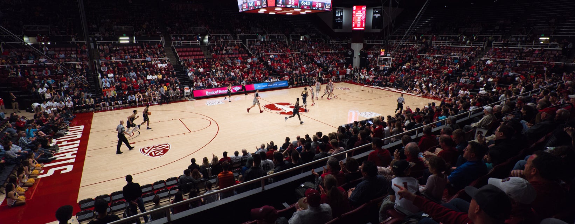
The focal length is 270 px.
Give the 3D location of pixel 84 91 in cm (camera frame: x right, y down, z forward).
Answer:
(-1439, -146, 1939)

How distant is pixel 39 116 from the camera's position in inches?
533

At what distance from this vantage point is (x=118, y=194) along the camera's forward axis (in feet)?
23.2

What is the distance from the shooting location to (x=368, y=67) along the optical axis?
33531 millimetres

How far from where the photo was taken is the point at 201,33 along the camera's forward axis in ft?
104

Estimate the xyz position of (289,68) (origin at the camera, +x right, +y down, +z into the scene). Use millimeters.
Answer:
(176, -4864, 30453)

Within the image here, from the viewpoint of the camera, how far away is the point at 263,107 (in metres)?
19.2

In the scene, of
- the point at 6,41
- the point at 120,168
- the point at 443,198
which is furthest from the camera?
the point at 6,41

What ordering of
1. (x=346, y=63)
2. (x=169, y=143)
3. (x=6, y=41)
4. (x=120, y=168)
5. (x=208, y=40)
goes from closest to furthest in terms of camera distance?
(x=120, y=168) → (x=169, y=143) → (x=6, y=41) → (x=208, y=40) → (x=346, y=63)

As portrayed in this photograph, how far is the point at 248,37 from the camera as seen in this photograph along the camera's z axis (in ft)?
108

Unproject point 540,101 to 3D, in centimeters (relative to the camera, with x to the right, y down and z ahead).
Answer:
(684, -28, 739)

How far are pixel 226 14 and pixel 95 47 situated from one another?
1565cm

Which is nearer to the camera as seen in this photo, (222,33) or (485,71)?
(485,71)

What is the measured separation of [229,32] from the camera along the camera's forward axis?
1287 inches

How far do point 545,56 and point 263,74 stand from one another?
23422 millimetres

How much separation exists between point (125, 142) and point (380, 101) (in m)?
16.8

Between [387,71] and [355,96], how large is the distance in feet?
32.3

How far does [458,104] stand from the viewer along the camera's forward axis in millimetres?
14422

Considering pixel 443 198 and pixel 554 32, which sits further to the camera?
pixel 554 32

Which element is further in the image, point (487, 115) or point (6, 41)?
point (6, 41)

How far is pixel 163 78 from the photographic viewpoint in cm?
2283

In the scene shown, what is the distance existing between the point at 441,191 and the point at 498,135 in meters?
2.11

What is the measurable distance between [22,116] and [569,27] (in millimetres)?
39017
